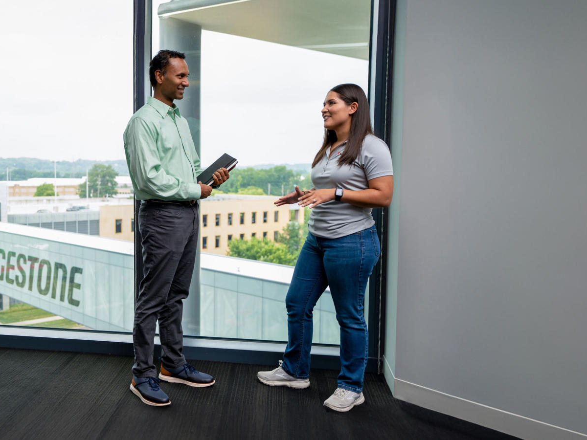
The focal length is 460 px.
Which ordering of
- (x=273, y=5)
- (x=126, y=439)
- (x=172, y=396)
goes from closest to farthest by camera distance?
(x=126, y=439), (x=172, y=396), (x=273, y=5)

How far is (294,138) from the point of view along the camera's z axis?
264 centimetres

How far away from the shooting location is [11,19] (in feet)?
8.71

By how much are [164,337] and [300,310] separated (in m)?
0.71

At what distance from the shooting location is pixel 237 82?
264 cm

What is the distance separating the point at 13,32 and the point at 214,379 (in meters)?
2.35

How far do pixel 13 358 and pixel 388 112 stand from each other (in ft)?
8.29

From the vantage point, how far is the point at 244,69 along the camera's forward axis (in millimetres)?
2631

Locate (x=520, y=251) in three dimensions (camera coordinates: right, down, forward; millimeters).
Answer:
(948, 130, 1987)

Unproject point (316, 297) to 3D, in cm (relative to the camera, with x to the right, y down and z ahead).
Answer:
(11, 38, 228)

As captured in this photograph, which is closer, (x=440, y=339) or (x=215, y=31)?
(x=440, y=339)

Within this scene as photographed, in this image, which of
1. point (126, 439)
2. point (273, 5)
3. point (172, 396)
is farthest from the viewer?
point (273, 5)

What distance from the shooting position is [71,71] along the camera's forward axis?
8.81 ft

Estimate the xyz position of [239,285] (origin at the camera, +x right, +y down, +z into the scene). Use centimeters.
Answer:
(-33, 39, 276)

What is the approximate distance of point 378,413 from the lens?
211 centimetres

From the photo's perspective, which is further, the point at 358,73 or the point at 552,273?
the point at 358,73

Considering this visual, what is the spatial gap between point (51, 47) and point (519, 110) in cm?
254

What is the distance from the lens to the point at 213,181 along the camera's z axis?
86.4 inches

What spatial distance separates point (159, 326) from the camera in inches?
91.3

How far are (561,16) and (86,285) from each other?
2813mm

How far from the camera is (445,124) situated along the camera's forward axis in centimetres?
214

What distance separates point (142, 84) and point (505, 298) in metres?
2.17

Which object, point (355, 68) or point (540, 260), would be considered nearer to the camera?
point (540, 260)
